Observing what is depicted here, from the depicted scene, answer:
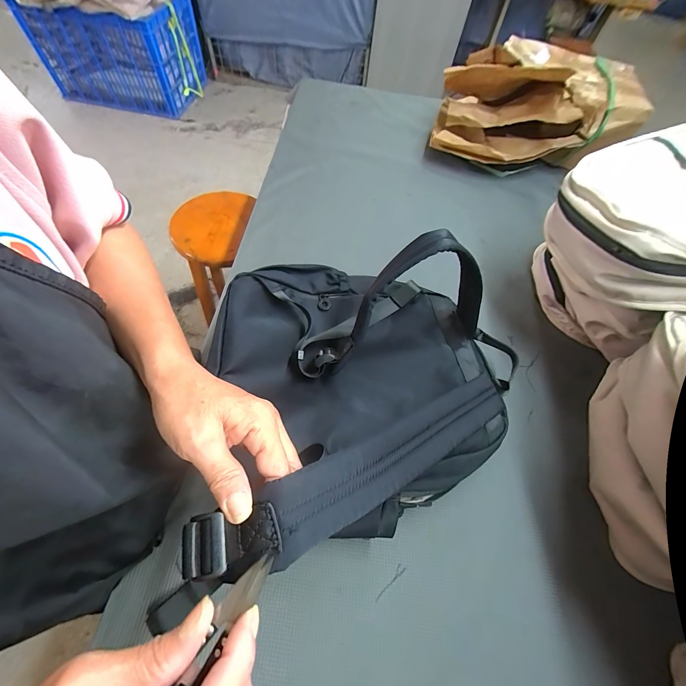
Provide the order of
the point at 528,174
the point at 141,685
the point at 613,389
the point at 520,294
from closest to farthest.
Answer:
1. the point at 141,685
2. the point at 613,389
3. the point at 520,294
4. the point at 528,174

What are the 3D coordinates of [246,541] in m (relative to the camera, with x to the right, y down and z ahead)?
(-0.053, 0.109, 0.170)

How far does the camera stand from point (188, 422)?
175 mm

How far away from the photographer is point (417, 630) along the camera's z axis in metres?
0.32

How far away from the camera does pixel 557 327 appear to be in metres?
0.54

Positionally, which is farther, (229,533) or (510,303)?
(510,303)

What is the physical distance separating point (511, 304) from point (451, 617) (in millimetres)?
463

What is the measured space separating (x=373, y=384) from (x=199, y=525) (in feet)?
0.82

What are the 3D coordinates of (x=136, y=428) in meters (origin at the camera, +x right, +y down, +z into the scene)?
(-0.149, 0.062, 0.224)

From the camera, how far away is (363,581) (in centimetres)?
34.0

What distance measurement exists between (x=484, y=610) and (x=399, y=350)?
0.31 m

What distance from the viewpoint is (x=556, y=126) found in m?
0.70

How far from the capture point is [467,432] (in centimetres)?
30.7

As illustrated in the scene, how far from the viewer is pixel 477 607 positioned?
34.0 cm

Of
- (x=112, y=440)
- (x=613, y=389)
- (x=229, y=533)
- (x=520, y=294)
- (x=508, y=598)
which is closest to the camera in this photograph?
(x=229, y=533)

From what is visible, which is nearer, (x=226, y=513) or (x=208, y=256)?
(x=226, y=513)

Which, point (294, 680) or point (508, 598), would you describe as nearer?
point (294, 680)

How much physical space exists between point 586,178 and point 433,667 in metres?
0.63

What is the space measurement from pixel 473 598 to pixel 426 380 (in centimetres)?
24.5

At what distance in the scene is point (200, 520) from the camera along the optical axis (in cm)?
17.5

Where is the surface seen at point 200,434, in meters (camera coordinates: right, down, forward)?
(-0.079, 0.051, 0.172)

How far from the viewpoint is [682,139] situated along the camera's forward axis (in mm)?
442

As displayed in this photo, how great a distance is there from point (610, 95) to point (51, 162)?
945 mm
